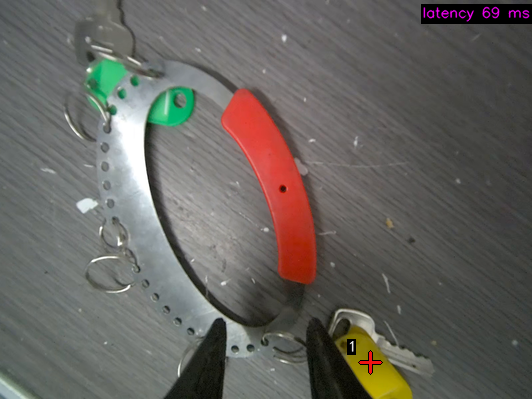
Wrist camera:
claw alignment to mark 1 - 0.05 meters to the right, then 0.02 meters down.
